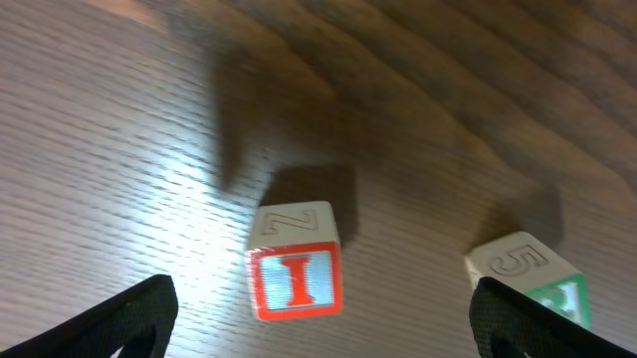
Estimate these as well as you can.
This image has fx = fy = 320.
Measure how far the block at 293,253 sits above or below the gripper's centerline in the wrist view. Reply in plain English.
In the eye-in-hand camera, the up/down gap between the gripper's aim and the block at 293,253 is 0.7 cm up.
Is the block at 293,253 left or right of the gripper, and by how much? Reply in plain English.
Laterally, the block at 293,253 lies away from the gripper tips by 0.8 cm to the left.
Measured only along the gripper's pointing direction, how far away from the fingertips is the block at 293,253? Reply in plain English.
The remaining forward travel before the fingers are even with the block at 293,253 is 1.0 cm.
